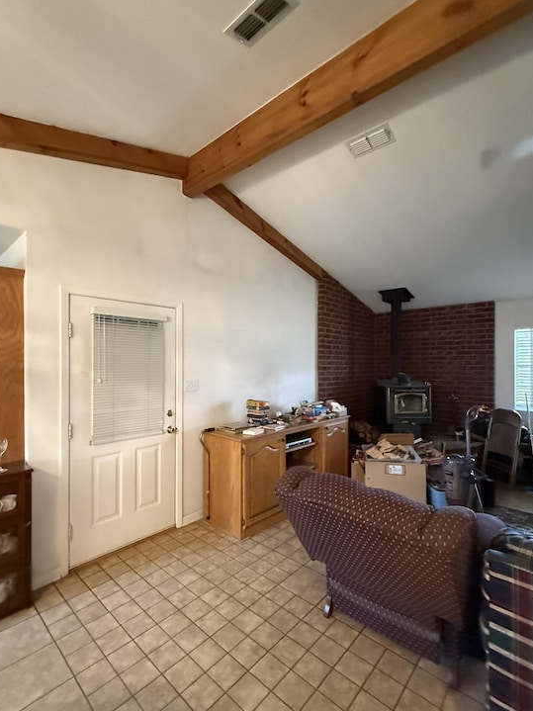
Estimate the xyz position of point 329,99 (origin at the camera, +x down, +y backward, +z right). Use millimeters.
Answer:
(-1519, -2095, 371)

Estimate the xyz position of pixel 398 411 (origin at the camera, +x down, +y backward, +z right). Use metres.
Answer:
(0.82, -4.98, 1.89)

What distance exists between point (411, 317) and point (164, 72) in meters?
4.98

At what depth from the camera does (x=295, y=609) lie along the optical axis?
206 centimetres

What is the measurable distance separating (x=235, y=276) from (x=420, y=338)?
3556 mm

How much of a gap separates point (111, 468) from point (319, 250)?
11.3 feet

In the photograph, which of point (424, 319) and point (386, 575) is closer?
point (386, 575)

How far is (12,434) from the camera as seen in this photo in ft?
7.41

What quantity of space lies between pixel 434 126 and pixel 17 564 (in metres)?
3.99

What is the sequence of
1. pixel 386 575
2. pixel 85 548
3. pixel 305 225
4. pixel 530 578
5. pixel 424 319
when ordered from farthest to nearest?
pixel 424 319 > pixel 305 225 > pixel 85 548 > pixel 386 575 > pixel 530 578

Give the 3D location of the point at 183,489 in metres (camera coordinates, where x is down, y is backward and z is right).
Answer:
(1.25, -3.10, -0.77)

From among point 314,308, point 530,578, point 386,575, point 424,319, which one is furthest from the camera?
point 424,319

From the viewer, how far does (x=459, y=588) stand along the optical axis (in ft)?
4.48

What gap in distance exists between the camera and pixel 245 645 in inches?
70.3

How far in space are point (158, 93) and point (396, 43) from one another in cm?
135

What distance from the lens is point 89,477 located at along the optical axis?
2.52m

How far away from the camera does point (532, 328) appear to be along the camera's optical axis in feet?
16.0

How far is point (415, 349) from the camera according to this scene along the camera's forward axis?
18.9ft

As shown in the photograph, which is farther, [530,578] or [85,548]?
[85,548]

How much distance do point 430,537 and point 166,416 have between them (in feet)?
7.51

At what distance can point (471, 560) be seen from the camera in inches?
53.0

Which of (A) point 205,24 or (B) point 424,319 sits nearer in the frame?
(A) point 205,24

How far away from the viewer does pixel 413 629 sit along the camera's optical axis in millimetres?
1672
